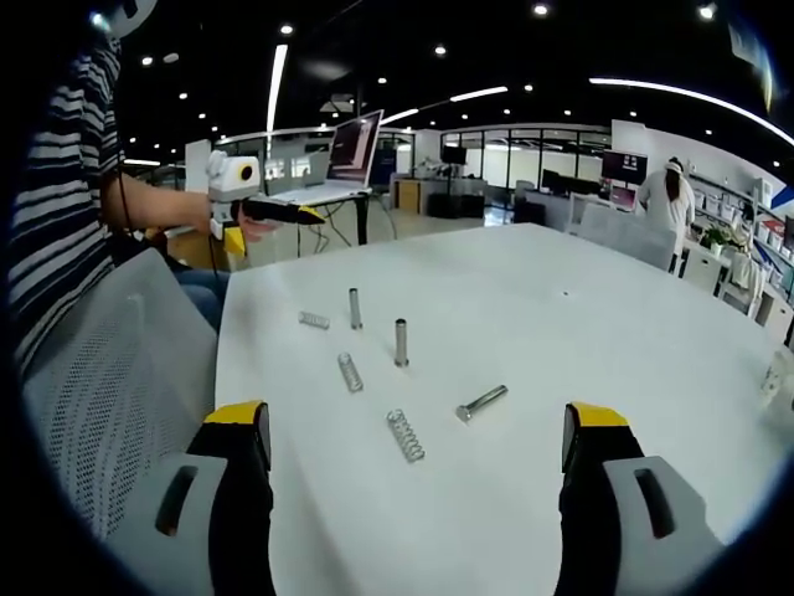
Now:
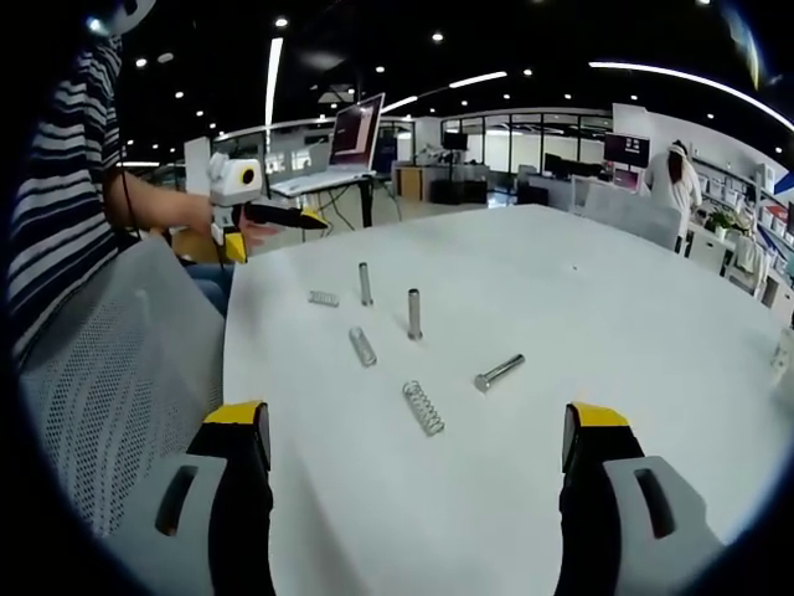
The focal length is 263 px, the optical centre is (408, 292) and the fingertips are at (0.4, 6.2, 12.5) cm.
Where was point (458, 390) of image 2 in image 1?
[441, 419]
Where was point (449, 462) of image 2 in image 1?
[429, 488]
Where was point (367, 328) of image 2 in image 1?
[355, 353]
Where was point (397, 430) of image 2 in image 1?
[380, 456]
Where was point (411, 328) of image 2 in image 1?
[398, 356]
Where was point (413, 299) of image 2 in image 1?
[400, 330]
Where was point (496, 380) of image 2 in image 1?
[478, 411]
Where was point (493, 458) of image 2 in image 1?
[471, 486]
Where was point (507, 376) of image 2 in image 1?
[489, 407]
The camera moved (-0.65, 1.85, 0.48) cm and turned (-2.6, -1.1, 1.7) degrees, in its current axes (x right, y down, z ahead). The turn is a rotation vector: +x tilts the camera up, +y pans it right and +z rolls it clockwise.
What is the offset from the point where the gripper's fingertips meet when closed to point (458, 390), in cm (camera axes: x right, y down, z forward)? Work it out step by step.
In image 1: (441, 419)
Lens distortion: too large to triangulate
Depth ~ 22.3 cm
Right of the camera ~ 4.5 cm
Down from the camera ~ 8.8 cm
Offset = (right, down, depth) - fingertips = (4.5, 8.8, 22.3) - (0.4, 6.2, 12.5) = (4.1, 2.6, 9.8) cm
Between the fingers? no
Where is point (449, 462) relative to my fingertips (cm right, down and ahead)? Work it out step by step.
In image 1: (429, 488)
Lens distortion: too large to triangulate
Depth ~ 16.0 cm
Right of the camera ~ 3.0 cm
Down from the camera ~ 12.3 cm
Offset = (right, down, depth) - fingertips = (3.0, 12.3, 16.0) - (0.4, 6.2, 12.5) = (2.6, 6.1, 3.5) cm
Between the fingers? no
